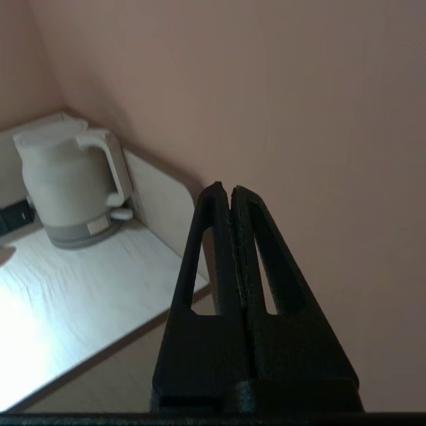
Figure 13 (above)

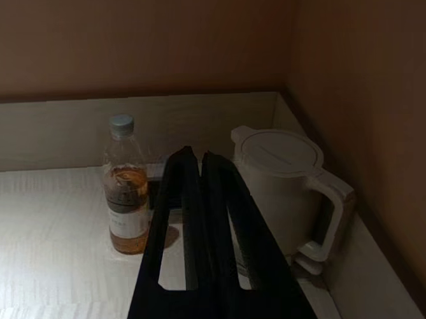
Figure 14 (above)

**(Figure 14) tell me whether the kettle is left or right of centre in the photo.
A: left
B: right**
B

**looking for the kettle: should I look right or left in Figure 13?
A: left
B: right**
A

